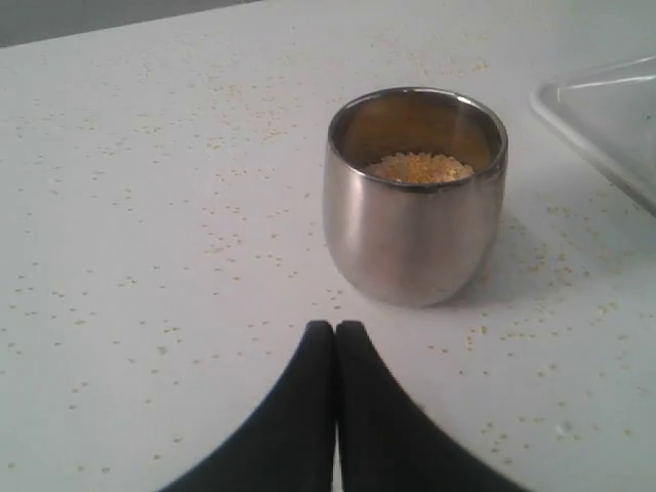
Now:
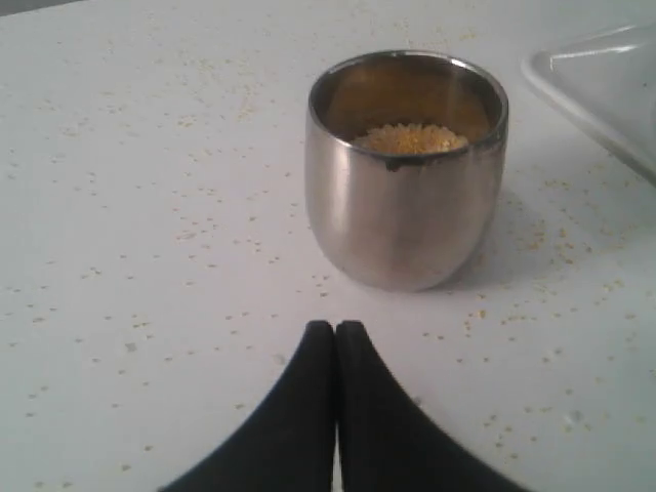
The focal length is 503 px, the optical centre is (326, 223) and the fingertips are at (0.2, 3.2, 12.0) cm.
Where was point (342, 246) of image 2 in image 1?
[355, 264]
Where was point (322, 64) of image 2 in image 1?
[341, 91]
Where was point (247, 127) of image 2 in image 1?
[271, 150]
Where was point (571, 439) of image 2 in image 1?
[563, 447]
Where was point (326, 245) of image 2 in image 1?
[340, 262]
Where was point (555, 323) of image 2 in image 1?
[551, 341]
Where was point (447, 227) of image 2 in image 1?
[451, 248]
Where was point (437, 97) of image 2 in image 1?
[444, 130]
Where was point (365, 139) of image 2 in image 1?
[379, 166]
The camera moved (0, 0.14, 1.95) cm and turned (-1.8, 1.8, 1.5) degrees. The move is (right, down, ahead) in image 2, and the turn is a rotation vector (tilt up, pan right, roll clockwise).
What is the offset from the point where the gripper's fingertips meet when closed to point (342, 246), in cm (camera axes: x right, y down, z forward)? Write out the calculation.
Same point in image 1: (355, 264)
Lens distortion: small
Corrected for the turn = (355, 264) rotated by (1.8, -1.8, -1.5) degrees = (340, 248)
Shift in x = 340 - 342 = -2 px, too small to triangulate
Depth ≈ 18.7 cm
Right of the camera = (x - centre x) * depth / focal length = (342 - 326) * 18.7 / 503 = 0.6 cm
Down from the camera = (y - centre y) * depth / focal length = (246 - 223) * 18.7 / 503 = 0.9 cm
From the fingertips = (right, down, depth) - fingertips = (0.6, 0.9, 18.7) - (0.2, 3.2, 12.0) = (0.4, -2.3, 6.7) cm
Would the fingertips close on that exact spot? no
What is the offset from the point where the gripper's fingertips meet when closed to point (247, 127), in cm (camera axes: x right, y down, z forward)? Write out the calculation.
Same point in image 1: (271, 150)
Lens distortion: small
Corrected for the turn = (271, 150) rotated by (1.8, -1.8, -1.5) degrees = (253, 135)
Shift in y = 135 - 127 = 8 px, too small to triangulate
Depth ≈ 29.5 cm
Right of the camera = (x - centre x) * depth / focal length = (247 - 326) * 29.5 / 503 = -4.6 cm
Down from the camera = (y - centre y) * depth / focal length = (127 - 223) * 29.5 / 503 = -5.6 cm
From the fingertips = (right, down, depth) - fingertips = (-4.6, -5.6, 29.5) - (0.2, 3.2, 12.0) = (-4.8, -8.8, 17.5) cm
Would the fingertips close on that exact spot? no
